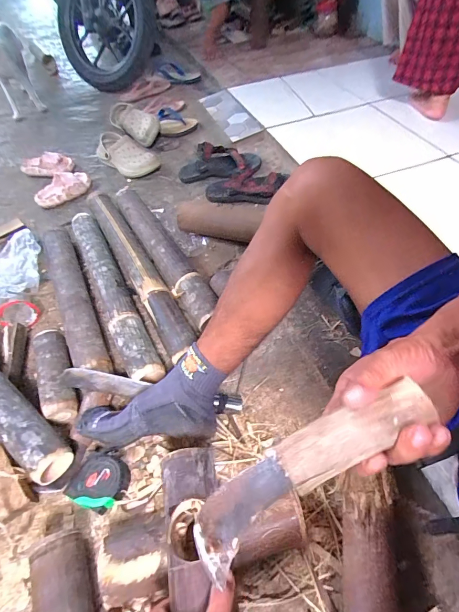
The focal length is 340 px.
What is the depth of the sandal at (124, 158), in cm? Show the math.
Edge pixels: (100, 135), (156, 170)
True span parallel to the image plane ~ 22.2 cm
Span in pixels = sqrt((156 - 100)**2 + (170 - 135)**2) = 66 px
Distance from the camera = focal length * true span / span in pixels = 340 * 22.2 / 66 = 114.4 cm
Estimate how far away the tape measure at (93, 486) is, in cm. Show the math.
Edge pixels: (119, 452), (80, 506)
True span parallel to the image plane ~ 10.7 cm
Span in pixels = sqrt((119 - 80)**2 + (506 - 452)**2) = 67 px
Distance from the camera = focal length * true span / span in pixels = 340 * 10.7 / 67 = 54.3 cm
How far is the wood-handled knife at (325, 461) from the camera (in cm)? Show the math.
Edge pixels: (199, 558), (419, 385)
True span parallel to the image plane ~ 21.9 cm
Span in pixels = sqrt((419 - 199)**2 + (558 - 385)**2) = 280 px
Distance from the camera = focal length * true span / span in pixels = 340 * 21.9 / 280 = 26.6 cm
